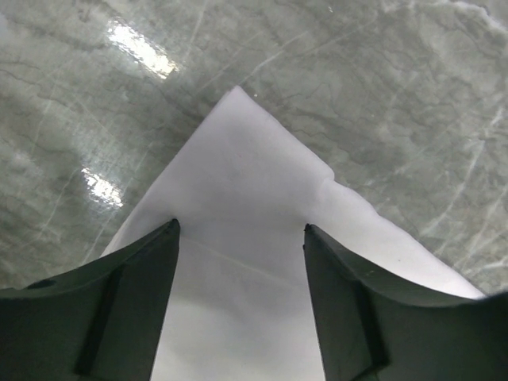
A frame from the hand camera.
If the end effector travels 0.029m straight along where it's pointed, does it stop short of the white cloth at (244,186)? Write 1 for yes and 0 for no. 0
